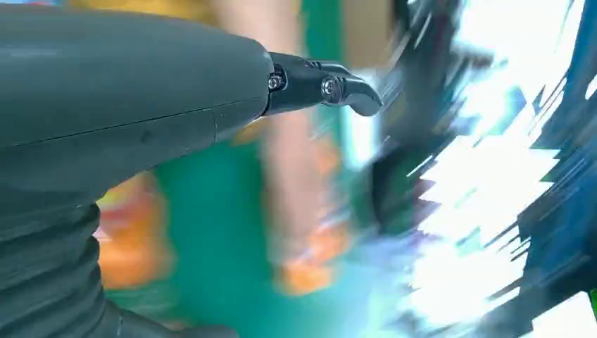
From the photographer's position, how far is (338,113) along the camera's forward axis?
718 millimetres
